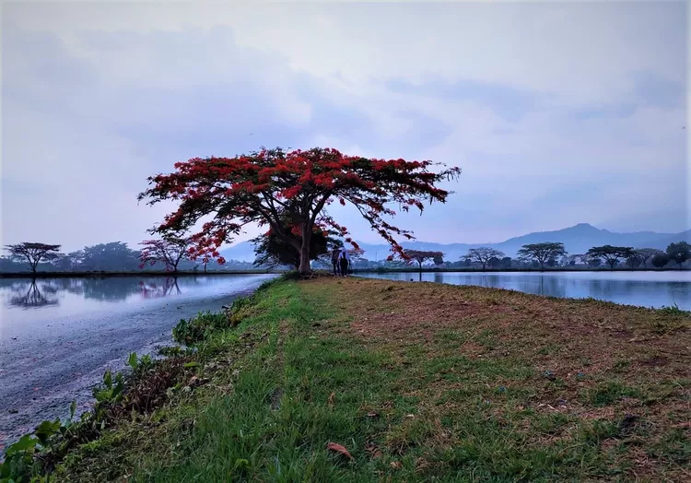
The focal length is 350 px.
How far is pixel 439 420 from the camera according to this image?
2020mm

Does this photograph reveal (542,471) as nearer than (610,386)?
Yes

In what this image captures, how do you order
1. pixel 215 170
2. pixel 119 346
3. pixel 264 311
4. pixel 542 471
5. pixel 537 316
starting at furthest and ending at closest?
1. pixel 215 170
2. pixel 264 311
3. pixel 119 346
4. pixel 537 316
5. pixel 542 471

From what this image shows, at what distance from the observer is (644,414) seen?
1.86 meters

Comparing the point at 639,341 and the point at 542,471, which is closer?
the point at 542,471

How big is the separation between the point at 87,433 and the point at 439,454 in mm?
2531

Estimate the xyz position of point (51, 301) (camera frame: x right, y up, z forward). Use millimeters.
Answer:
(-10200, -2091, 12055)

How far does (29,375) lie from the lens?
14.2ft

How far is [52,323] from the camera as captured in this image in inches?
303

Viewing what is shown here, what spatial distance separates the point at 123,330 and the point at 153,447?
6113 millimetres

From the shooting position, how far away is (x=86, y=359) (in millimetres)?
5070

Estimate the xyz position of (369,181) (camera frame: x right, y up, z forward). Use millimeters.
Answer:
(906, 2240, 12914)

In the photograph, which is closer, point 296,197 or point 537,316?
point 537,316

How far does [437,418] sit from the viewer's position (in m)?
2.05

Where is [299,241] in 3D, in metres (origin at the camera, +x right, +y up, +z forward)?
(-2.51, 0.03, 19.14)

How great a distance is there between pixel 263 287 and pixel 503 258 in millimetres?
38883

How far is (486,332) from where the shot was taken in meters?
3.77

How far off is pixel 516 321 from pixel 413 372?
1.81 metres

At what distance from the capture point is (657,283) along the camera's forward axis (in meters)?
10.9

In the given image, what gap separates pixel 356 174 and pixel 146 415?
407 inches

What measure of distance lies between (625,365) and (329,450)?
2.25 metres

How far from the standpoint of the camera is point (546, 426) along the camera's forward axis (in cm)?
188

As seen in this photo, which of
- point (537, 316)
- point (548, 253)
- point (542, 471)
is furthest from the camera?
point (548, 253)
